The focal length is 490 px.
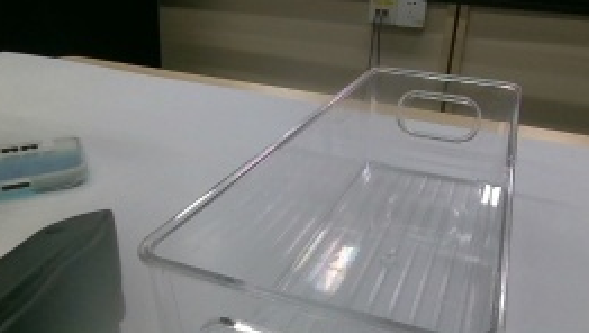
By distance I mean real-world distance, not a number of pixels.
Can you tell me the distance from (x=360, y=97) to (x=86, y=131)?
242 millimetres

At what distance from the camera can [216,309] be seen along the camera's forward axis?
0.435 ft

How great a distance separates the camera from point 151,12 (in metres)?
1.464

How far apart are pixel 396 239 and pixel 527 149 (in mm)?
188

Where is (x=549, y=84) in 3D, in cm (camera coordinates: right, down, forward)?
(75.0, -24.1, 141.1)

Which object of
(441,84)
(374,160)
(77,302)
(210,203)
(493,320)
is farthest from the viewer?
(374,160)

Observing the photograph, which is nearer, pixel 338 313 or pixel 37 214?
pixel 338 313

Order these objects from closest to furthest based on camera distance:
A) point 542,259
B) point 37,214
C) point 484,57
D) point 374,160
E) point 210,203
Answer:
point 210,203, point 542,259, point 37,214, point 374,160, point 484,57

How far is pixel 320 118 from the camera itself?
0.840ft

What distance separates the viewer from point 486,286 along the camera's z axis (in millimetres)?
236

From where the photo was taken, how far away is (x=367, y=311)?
22.3cm

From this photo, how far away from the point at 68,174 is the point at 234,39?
1449 millimetres

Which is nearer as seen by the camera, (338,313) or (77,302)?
(77,302)

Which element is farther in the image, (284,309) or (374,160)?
(374,160)

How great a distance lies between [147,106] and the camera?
482 millimetres

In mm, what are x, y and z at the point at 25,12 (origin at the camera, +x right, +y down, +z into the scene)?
(-687, -394, 1300)

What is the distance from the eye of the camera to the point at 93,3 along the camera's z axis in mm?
1388

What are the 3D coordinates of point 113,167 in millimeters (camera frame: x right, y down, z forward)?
(-130, 1, 359)

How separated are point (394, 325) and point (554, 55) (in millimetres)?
1499

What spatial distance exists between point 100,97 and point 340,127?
12.27 inches

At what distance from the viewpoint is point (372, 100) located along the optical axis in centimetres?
34.2

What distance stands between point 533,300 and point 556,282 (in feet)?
0.075

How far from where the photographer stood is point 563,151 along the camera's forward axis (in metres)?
0.389
